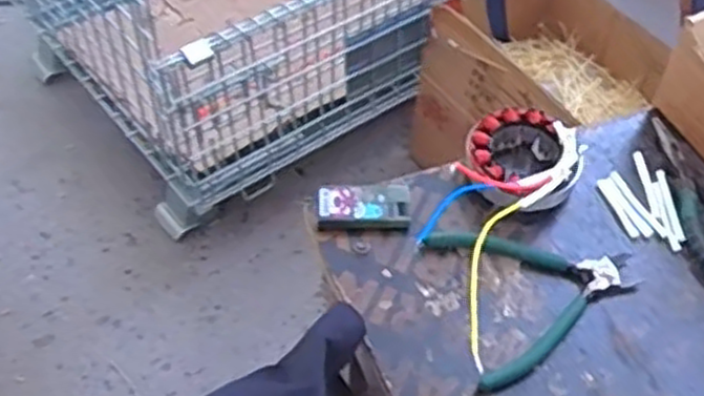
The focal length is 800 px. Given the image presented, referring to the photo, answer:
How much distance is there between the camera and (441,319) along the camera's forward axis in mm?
535

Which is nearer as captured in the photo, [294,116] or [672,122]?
[672,122]

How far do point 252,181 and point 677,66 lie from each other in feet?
2.306

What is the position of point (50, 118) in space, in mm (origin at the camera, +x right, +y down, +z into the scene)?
(-526, -139, 1446)

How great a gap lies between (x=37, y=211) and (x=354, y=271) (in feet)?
2.987

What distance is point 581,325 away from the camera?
536mm

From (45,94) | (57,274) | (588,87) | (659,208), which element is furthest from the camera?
(45,94)

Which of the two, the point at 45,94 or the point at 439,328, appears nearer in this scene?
the point at 439,328

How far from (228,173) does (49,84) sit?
1.649ft

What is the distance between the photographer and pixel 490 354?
0.519 meters

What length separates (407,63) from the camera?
4.107 feet

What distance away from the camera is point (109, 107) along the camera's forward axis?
129.2cm

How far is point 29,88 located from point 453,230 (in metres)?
1.136

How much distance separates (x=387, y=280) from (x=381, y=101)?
73.8 cm

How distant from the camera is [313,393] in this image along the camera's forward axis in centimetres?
46.5

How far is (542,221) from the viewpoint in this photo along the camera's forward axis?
1.950 ft

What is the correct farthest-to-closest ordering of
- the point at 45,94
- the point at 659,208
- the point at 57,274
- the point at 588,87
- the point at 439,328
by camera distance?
1. the point at 45,94
2. the point at 57,274
3. the point at 588,87
4. the point at 659,208
5. the point at 439,328

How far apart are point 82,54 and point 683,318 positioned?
1.059 metres

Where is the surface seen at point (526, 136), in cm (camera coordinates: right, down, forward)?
(13.9, -4.9, 62.7)

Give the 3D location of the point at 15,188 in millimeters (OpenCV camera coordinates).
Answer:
(-547, -15, 1346)

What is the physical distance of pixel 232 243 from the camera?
128.8 centimetres

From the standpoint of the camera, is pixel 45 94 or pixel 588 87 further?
pixel 45 94

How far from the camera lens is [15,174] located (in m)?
1.361
